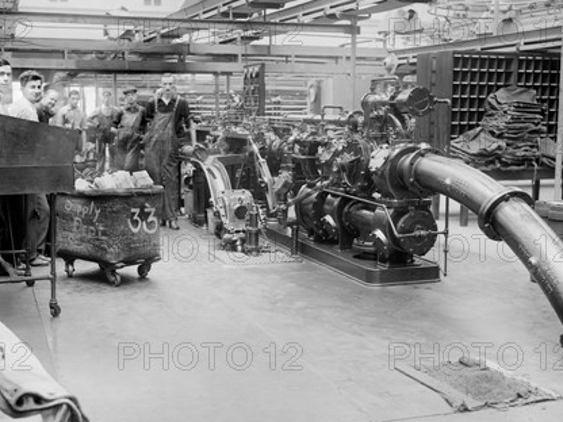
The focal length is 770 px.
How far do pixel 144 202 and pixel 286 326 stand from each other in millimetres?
1790

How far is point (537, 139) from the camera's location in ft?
35.7

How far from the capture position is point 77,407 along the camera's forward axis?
131 inches

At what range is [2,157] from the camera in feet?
17.0

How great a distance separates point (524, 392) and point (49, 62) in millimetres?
10146

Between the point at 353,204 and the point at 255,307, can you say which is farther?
the point at 353,204

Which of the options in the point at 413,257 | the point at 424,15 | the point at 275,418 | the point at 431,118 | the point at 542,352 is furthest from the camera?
the point at 424,15

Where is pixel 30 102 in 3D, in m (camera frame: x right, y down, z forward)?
(-2.27, -0.98, 6.90)

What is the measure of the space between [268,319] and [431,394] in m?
1.69

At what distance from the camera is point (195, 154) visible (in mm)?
9427

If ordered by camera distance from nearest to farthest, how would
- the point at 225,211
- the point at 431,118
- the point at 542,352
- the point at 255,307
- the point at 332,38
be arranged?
the point at 542,352
the point at 255,307
the point at 225,211
the point at 431,118
the point at 332,38

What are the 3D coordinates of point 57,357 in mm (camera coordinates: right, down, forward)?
(-1361, 892, 4662)

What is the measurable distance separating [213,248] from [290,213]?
8.35 ft

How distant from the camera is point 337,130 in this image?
8.57 m

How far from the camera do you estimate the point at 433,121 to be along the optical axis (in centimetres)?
1004

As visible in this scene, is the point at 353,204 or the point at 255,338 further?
the point at 353,204

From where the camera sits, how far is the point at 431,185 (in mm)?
6361

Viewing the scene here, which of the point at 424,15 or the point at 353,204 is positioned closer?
the point at 353,204

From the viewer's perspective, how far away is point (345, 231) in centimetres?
760

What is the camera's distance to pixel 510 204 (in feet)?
18.1

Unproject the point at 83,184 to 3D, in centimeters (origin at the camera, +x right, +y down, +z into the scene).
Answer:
(-173, -23, 669)

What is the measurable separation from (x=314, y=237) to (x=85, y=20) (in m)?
4.28

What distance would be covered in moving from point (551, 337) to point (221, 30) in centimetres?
796
